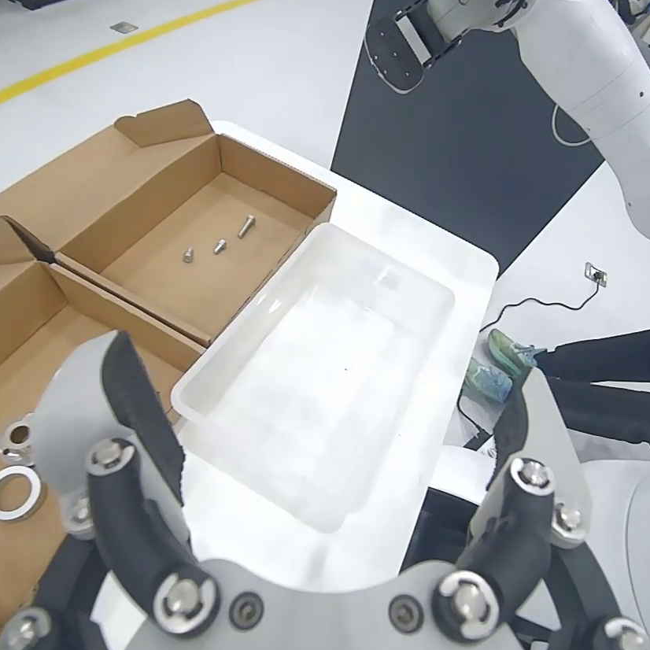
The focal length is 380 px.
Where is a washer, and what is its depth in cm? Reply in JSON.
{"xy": [25, 510], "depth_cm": 33.6}
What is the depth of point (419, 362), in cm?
52.1
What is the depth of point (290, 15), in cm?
273.1
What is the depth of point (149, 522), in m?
0.072
